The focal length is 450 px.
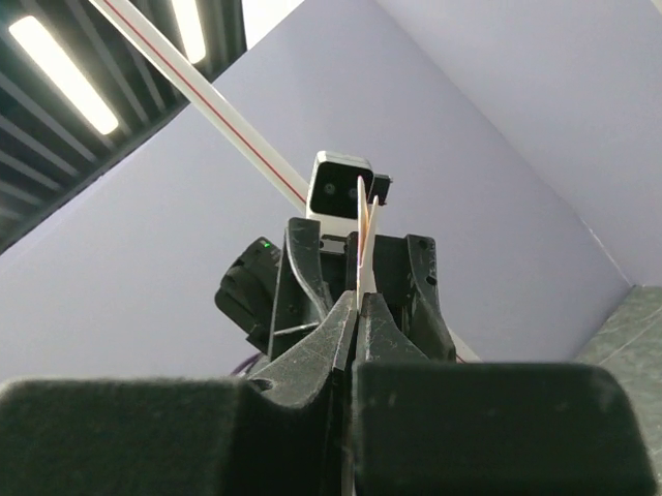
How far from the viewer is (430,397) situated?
0.032 metres

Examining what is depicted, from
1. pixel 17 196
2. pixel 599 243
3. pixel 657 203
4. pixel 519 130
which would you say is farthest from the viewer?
pixel 17 196

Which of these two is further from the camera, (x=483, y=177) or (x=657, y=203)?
(x=483, y=177)

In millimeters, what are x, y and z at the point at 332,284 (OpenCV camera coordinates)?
(2, 25, 304)

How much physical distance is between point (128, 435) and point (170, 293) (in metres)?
0.870

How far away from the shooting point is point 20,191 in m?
3.497

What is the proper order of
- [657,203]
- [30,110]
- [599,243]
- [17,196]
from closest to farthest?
[657,203] < [599,243] < [30,110] < [17,196]

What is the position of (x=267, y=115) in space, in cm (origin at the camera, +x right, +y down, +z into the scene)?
(-11.6, -24.8, 85.3)

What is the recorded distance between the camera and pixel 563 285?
876mm

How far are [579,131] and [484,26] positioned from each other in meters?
0.235

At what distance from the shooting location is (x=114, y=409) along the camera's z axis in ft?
0.111

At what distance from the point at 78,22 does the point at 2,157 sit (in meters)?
1.101

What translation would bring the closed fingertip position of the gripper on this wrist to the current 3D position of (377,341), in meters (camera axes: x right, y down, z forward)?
(-0.001, 0.002, -0.051)

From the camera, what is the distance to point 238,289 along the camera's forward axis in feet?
1.229

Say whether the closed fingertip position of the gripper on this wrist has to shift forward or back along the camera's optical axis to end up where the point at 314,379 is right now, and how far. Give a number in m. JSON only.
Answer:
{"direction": "back", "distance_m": 0.072}

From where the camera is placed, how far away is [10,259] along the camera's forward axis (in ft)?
2.766

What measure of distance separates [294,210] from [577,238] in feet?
1.925

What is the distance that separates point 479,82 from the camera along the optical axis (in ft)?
2.709

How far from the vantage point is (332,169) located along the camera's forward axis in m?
0.324

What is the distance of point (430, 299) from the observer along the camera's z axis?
266 mm

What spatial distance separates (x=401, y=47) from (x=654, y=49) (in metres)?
0.484

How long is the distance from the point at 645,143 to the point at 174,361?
2.821 ft

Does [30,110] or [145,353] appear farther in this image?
[30,110]

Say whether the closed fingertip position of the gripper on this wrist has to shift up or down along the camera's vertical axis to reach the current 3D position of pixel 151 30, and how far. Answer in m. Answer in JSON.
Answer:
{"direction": "up", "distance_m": 0.212}

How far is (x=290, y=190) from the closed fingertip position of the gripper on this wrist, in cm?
31.1

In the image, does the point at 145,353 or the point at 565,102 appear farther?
the point at 145,353

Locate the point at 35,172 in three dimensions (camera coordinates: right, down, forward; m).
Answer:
(-2.102, -0.546, 3.443)
